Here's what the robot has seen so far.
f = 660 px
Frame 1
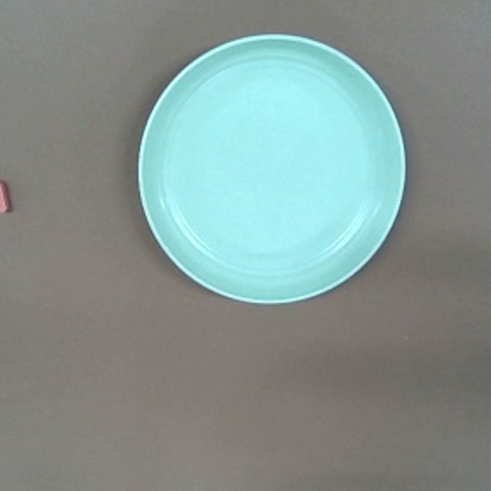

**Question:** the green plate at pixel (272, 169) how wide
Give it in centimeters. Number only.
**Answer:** 19.8

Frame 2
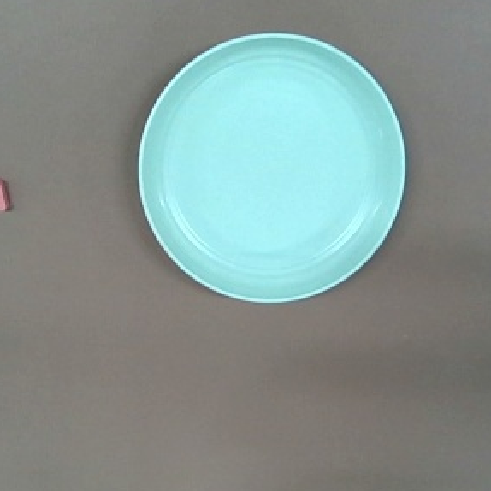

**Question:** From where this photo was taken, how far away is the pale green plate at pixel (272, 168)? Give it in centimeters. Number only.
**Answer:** 50.7

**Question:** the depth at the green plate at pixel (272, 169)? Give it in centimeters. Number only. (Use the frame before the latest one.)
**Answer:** 50.8

